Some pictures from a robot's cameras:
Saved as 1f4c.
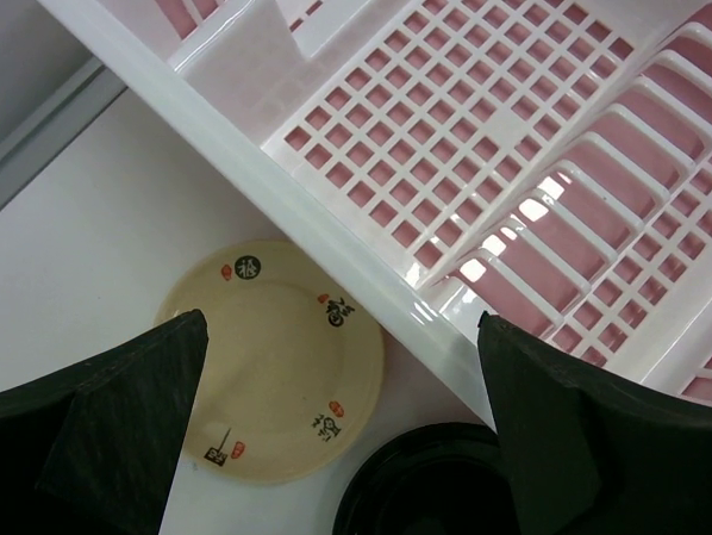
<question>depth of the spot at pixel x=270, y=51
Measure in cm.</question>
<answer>26.8</answer>
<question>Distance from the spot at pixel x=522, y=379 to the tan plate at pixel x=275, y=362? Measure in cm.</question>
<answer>22.0</answer>
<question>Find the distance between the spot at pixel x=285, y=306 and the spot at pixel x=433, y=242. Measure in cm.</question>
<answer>10.7</answer>
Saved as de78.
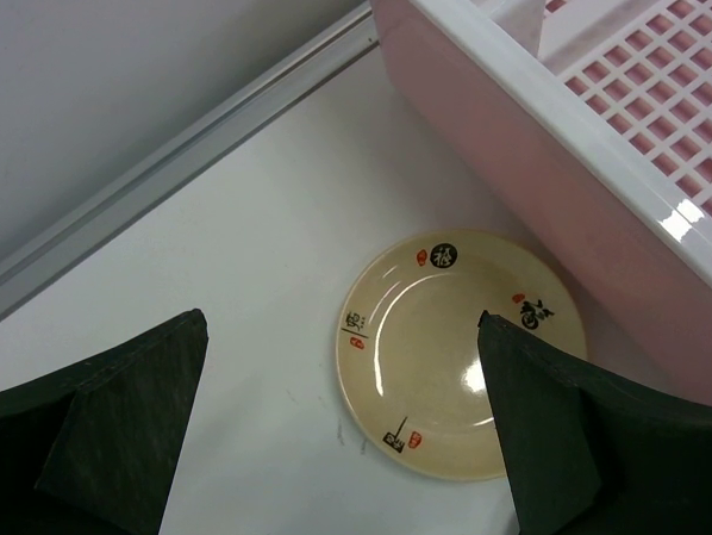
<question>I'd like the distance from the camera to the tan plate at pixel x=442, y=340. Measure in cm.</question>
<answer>29.5</answer>
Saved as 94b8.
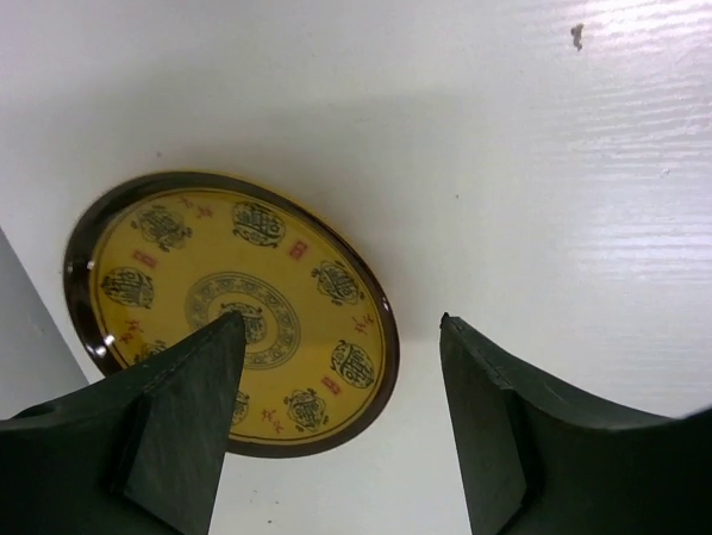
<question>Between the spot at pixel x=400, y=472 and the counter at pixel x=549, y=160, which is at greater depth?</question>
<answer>spot at pixel x=400, y=472</answer>
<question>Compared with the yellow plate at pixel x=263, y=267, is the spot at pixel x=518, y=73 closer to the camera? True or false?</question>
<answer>True</answer>
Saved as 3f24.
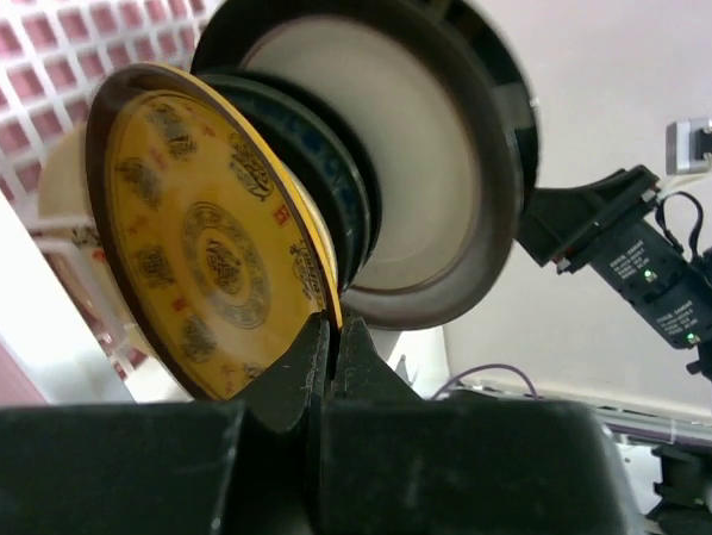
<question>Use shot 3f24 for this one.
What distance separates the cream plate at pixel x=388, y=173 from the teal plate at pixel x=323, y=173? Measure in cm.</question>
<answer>6.4</answer>
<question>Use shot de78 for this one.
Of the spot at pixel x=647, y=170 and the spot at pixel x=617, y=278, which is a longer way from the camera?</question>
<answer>spot at pixel x=617, y=278</answer>
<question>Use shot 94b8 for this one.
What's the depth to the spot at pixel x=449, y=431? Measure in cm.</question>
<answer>23.1</answer>
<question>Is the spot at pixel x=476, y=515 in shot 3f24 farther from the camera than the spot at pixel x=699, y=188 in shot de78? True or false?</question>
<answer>False</answer>
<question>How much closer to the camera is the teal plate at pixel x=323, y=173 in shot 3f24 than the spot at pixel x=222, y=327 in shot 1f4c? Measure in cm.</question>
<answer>9.0</answer>
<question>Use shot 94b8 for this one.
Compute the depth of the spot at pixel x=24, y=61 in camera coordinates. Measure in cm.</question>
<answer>17.6</answer>
